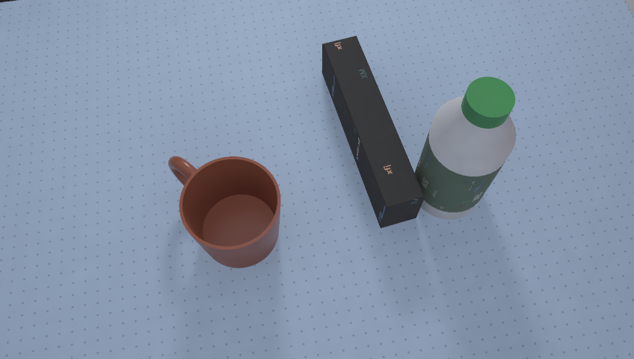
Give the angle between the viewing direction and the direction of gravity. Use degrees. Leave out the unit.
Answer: 26
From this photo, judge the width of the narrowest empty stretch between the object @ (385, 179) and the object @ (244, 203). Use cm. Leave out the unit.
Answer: 7.3
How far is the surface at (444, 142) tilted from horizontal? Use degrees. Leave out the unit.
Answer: 60
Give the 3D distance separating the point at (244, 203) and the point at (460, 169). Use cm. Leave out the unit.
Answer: 17.4
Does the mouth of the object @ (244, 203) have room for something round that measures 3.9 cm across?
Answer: Yes.
